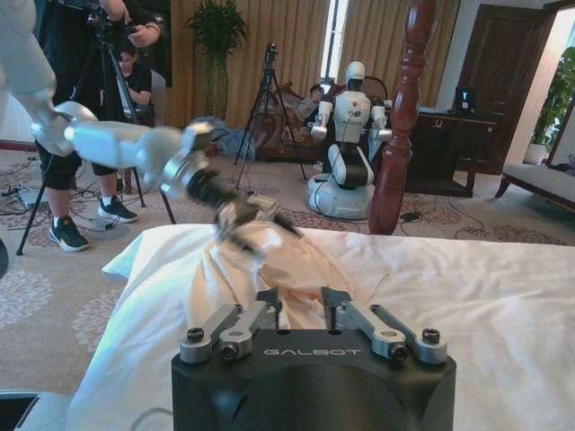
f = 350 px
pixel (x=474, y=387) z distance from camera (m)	0.52
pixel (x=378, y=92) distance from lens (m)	4.70
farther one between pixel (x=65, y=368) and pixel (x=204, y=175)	pixel (x=65, y=368)
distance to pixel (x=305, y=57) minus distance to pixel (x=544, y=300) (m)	4.00
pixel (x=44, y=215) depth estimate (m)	2.27
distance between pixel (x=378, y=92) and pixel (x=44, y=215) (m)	4.08
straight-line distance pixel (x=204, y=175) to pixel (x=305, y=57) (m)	4.67
